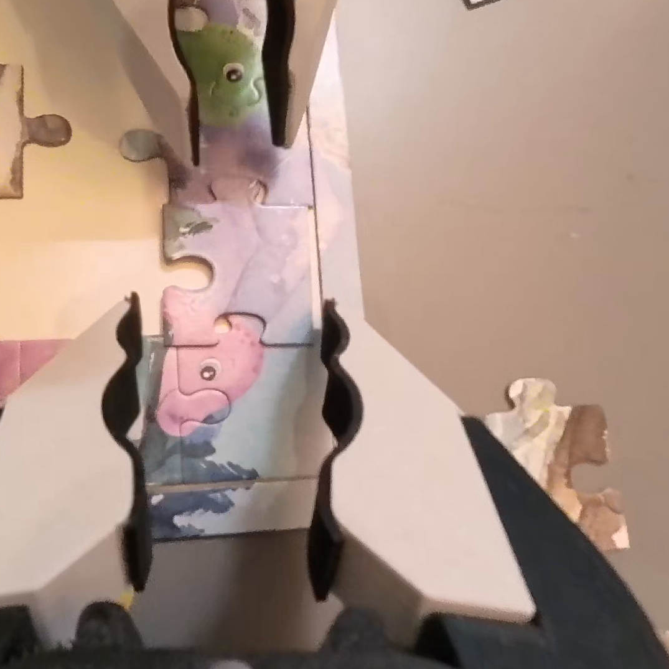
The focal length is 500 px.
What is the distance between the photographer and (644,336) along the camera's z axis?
19.4cm

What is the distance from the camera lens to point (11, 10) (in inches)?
5.87

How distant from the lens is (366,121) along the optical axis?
0.586ft

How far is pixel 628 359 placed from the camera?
19.1 centimetres

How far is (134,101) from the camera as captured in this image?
15.6 cm

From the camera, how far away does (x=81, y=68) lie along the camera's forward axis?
0.153 metres

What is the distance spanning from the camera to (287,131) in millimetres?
149

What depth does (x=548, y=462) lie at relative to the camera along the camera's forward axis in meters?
0.177

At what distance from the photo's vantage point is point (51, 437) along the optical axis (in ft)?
0.248
